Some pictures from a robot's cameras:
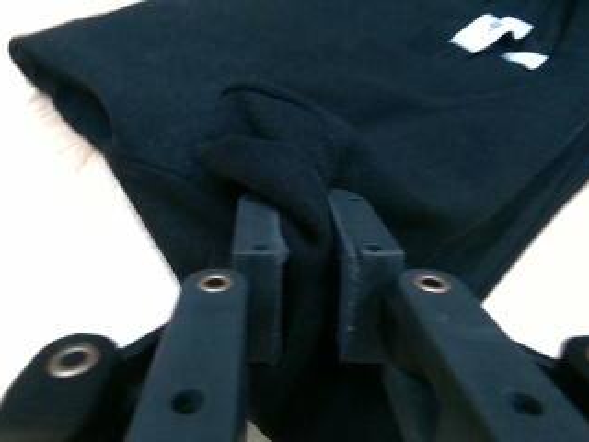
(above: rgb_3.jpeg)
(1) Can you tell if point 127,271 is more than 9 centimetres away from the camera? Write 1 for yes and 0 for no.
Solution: 1
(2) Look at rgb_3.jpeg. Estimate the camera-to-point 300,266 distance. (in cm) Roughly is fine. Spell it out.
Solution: Nine centimetres
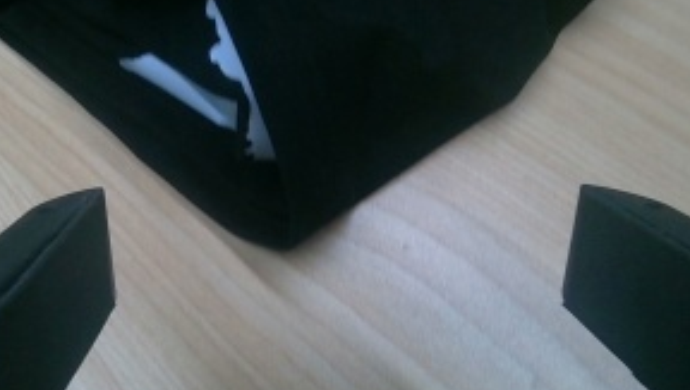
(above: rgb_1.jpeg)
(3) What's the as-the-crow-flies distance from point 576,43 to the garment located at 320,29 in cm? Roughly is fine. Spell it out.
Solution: Eleven centimetres
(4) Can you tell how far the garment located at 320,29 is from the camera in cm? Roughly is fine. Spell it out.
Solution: Fifteen centimetres
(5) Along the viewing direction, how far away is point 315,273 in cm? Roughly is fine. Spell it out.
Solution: Fifteen centimetres
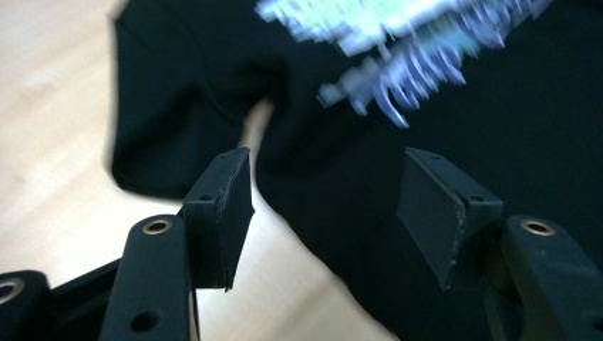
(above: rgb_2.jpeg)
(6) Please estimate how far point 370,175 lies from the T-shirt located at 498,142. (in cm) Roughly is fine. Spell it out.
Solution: Eight centimetres
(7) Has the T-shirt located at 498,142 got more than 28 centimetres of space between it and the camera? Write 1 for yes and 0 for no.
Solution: 0
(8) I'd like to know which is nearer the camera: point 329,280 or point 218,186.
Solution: Point 218,186
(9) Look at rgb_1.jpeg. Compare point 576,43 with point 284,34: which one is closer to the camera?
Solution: Point 284,34
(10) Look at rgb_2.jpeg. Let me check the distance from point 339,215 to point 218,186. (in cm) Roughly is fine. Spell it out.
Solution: Nine centimetres
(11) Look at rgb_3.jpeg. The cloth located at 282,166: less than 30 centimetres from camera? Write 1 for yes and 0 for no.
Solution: 1
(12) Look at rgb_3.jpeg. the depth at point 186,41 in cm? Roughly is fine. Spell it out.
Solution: Eighteen centimetres
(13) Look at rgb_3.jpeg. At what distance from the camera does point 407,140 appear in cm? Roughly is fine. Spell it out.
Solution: Seventeen centimetres
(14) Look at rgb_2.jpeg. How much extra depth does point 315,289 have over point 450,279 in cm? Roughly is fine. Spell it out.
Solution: Seven centimetres
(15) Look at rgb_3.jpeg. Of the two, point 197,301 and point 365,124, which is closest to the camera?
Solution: Point 197,301
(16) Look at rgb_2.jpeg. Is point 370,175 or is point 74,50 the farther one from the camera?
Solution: Point 74,50
